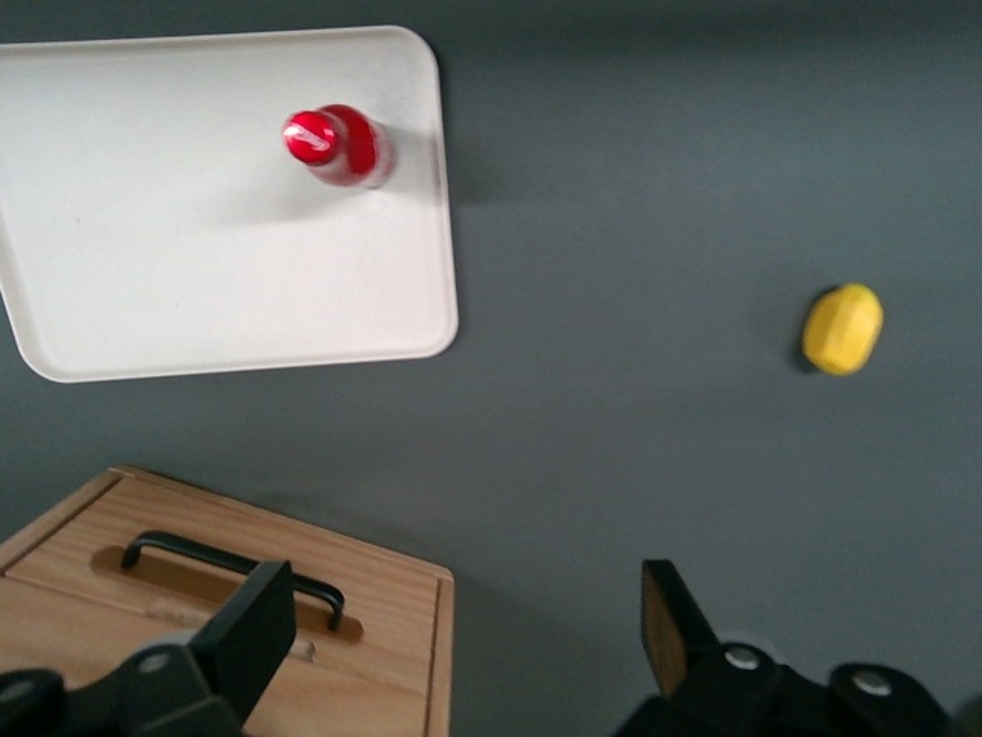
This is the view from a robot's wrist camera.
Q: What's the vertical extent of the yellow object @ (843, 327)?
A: Approximately 0.047 m.
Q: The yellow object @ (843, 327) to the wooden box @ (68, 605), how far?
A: Approximately 0.634 m.
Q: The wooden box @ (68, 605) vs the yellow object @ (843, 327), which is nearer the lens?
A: The wooden box.
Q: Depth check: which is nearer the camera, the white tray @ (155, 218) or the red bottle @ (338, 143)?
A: The red bottle.
